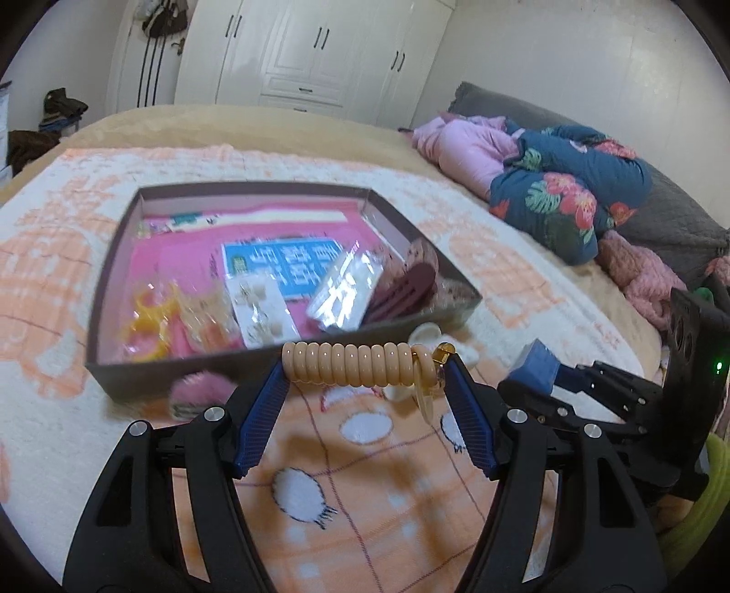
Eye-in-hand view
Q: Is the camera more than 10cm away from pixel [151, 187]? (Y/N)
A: Y.
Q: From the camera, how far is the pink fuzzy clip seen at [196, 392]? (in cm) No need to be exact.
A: Roughly 11cm from the viewpoint.
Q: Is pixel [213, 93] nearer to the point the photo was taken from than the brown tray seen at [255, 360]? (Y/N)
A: N.
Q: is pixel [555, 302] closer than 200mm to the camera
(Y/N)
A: N.
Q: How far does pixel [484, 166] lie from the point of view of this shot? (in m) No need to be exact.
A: 0.75m, roughly.
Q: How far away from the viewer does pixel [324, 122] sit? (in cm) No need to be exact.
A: Roughly 116cm from the viewpoint.
